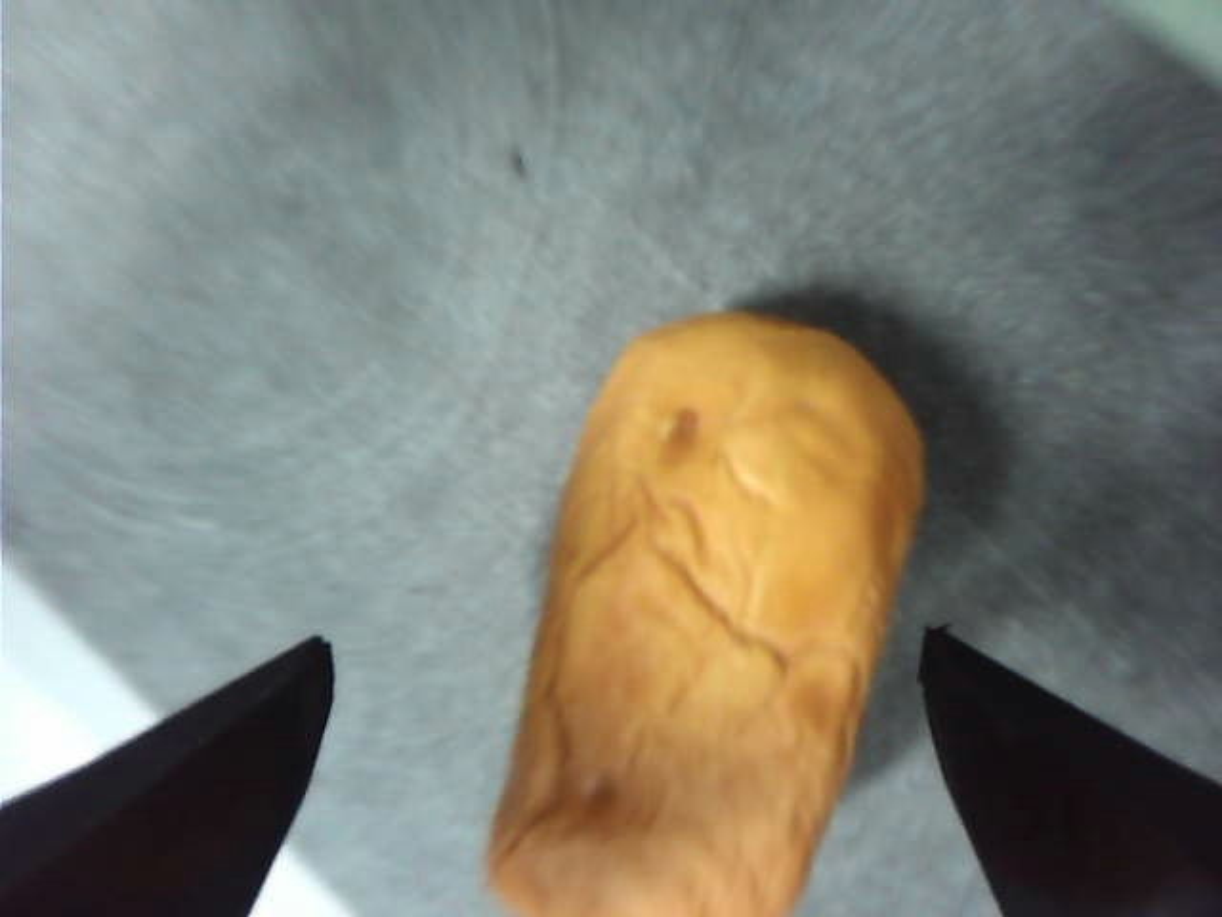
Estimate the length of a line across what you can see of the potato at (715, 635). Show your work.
Real size ≈ 4.2 cm
Edge pixels: (546, 589), (870, 677)
Apparent size = √((870 - 546)² + (677 - 589)²) = 336 px
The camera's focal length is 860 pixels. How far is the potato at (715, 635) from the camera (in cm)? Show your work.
Distance = focal length × real size / apparent size = 860 × 4.2 / 336 = 10.8 cm
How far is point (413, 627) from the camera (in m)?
0.164
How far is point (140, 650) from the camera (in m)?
0.184
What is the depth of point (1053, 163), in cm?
12.4
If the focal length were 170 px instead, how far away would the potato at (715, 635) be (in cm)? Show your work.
Distance = focal length × real size / apparent size = 170 × 4.2 / 336 = 2.1 cm
